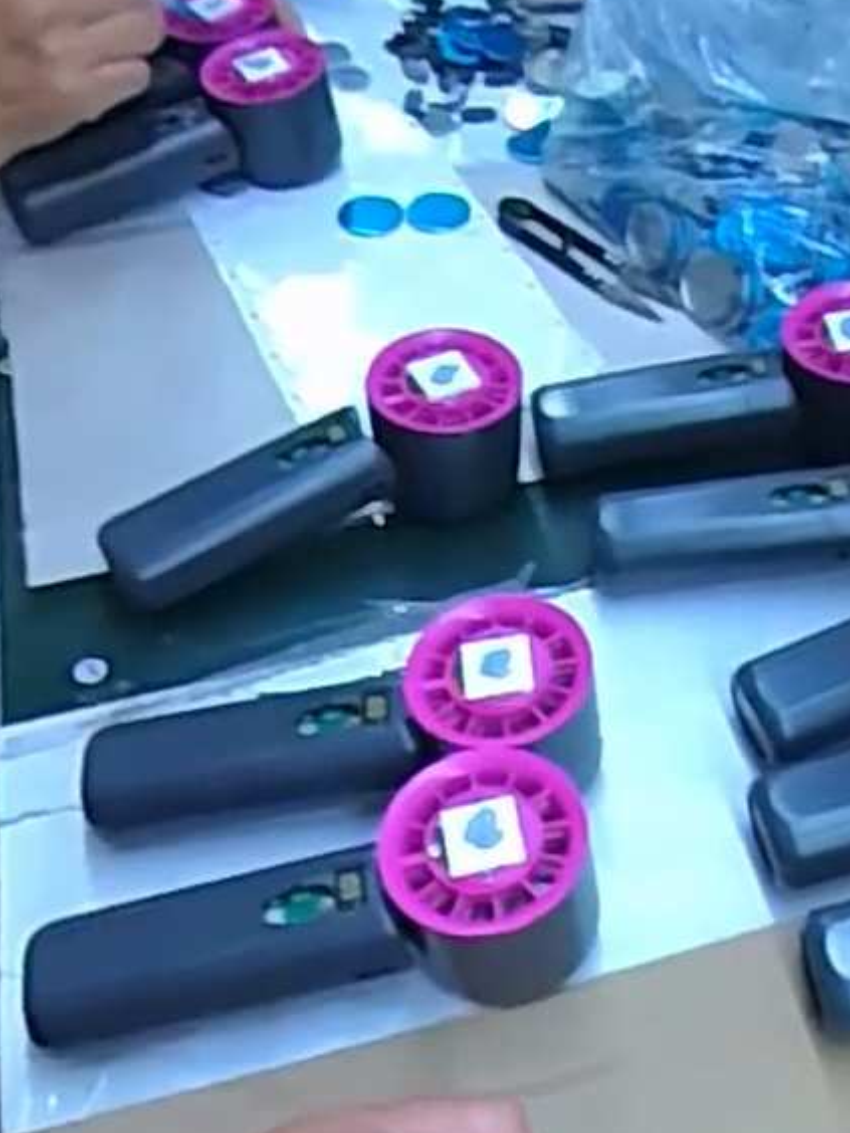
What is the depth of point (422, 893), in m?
0.371
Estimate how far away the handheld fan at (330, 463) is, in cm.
52.0
